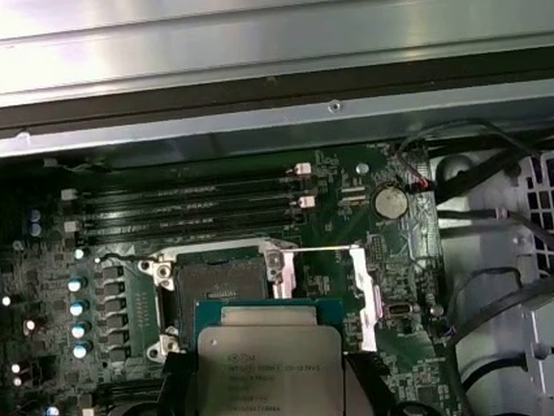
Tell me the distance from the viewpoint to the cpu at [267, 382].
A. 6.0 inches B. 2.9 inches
A
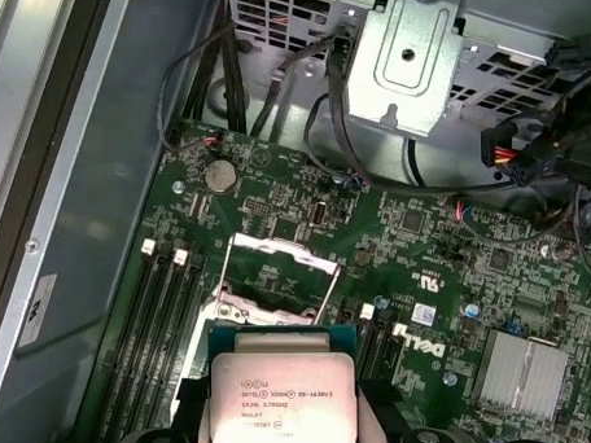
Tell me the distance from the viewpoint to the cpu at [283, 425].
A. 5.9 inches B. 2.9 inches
A
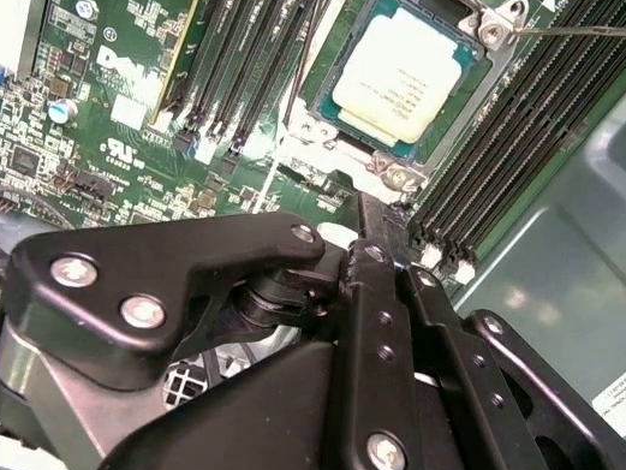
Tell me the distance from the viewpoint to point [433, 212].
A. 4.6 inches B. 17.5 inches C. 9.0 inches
C
